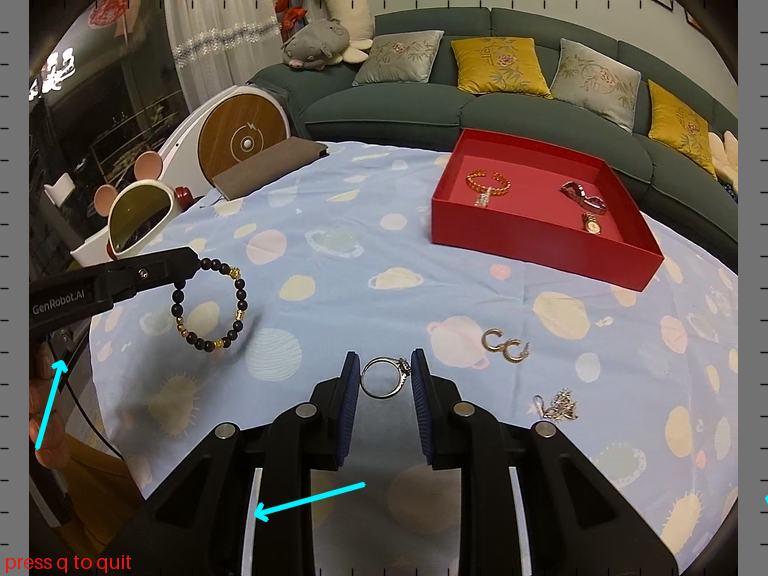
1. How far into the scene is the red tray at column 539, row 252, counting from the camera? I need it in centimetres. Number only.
21.7
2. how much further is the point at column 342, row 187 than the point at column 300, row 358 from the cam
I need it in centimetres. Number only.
16.2
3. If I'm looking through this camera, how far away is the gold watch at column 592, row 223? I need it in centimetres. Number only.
24.4
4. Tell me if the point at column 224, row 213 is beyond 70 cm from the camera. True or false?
false
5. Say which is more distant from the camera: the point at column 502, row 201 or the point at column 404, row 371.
point at column 502, row 201
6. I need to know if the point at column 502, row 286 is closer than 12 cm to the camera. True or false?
false
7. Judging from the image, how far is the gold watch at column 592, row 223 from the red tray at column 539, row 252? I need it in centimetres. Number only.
11.6
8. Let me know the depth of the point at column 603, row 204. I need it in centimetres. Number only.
27.1
